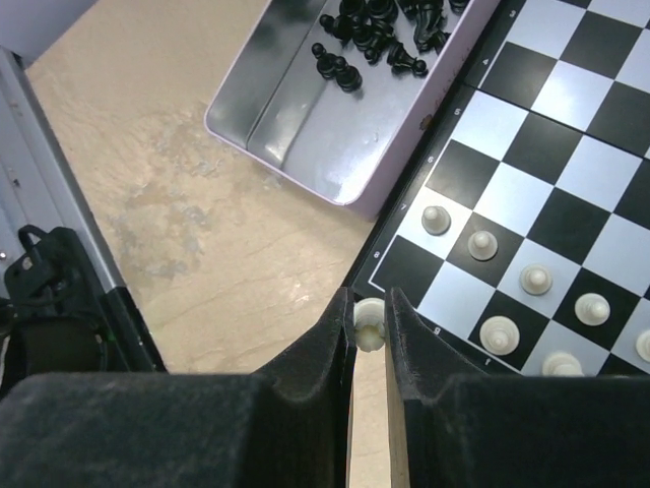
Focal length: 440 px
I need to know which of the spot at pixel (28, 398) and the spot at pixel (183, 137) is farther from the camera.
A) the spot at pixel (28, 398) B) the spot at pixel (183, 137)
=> B
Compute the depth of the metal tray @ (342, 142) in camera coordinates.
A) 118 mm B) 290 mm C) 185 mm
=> B
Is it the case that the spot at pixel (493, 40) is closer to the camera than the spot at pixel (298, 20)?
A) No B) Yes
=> B
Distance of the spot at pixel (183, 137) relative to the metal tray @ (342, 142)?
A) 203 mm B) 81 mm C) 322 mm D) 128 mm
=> D
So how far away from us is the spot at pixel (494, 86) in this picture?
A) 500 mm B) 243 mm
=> B
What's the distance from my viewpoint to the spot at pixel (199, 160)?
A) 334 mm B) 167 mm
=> A
